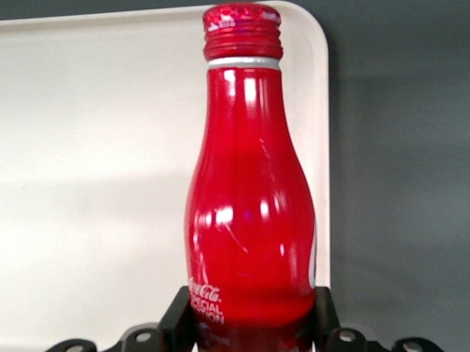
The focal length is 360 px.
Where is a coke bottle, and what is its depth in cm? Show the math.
Position in the image: (251, 243)
Opposite edges: (187, 203), (311, 203)
Span in the image = 311 - 187 = 124 px
True span: about 4.0 cm
Depth = focal length * true span / span in the image = 360 * 4.0 / 124 = 11.6 cm
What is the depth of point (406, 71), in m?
0.235
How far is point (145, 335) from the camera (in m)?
0.108
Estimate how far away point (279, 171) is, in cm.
11.0
